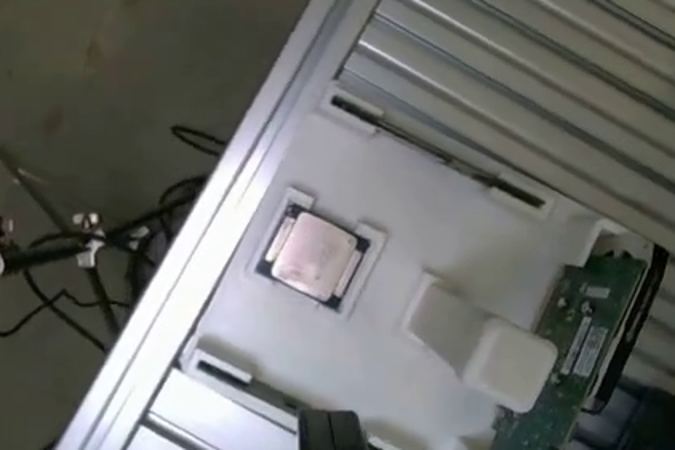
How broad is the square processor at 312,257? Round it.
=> 5 cm
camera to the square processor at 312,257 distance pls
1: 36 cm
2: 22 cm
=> 1
